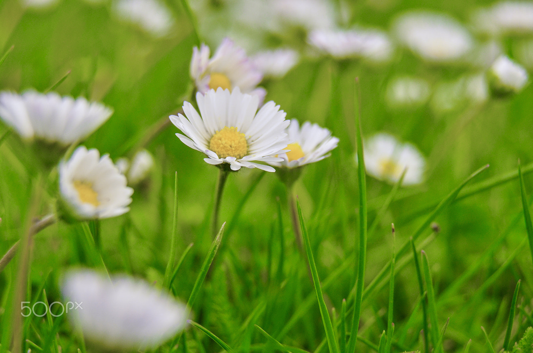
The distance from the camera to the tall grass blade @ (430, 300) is 9 centimeters.
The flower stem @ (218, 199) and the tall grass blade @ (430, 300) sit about 4 centimeters from each other.
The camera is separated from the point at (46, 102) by 8 centimeters.
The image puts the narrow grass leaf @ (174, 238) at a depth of 9 centimeters.
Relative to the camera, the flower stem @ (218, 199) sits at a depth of 10 centimeters.
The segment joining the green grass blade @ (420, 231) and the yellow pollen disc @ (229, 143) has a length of 4 centimeters.
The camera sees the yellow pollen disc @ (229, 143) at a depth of 10 centimeters.
